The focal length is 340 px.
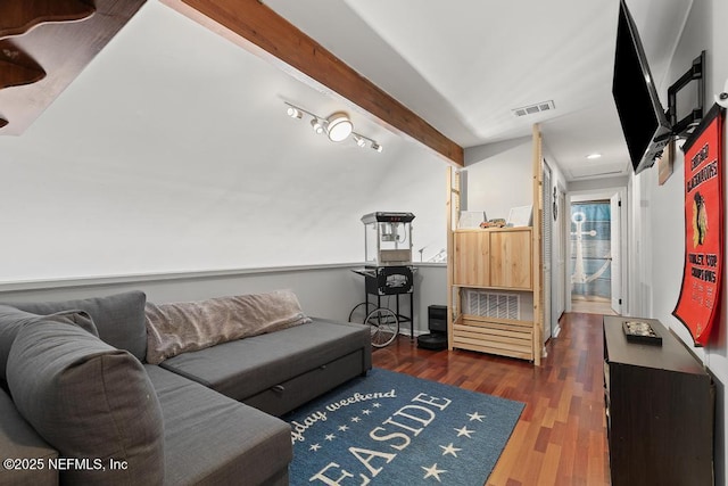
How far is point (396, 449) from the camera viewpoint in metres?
1.99

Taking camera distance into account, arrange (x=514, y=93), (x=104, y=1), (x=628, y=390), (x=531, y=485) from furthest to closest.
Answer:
(x=514, y=93), (x=531, y=485), (x=628, y=390), (x=104, y=1)

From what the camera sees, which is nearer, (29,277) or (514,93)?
(29,277)

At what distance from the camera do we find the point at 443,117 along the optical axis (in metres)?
3.14

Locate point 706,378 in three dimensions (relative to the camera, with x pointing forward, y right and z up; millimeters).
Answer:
(1297, 1304, -515)

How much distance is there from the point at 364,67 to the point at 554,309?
4076mm

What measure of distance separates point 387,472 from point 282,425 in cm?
70

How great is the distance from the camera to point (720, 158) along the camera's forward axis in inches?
47.0

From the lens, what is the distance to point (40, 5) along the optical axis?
0.92m

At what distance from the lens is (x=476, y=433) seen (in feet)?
7.09

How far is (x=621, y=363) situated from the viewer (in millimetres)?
1434

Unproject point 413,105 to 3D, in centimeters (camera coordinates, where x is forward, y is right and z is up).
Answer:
(285, 41, 115)

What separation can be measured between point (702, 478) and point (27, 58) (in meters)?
2.91

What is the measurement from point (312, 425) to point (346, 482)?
597mm

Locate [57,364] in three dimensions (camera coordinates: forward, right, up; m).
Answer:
(0.87, -0.78, -0.31)

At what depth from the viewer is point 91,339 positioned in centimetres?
111

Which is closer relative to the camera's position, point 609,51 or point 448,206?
point 609,51

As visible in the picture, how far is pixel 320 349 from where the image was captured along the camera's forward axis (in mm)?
2559

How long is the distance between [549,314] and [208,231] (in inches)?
161

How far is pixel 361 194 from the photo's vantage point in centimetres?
421

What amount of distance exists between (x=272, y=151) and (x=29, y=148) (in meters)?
1.51

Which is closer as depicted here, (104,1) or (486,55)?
(104,1)

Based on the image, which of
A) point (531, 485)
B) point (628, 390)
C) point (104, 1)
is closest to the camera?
point (104, 1)
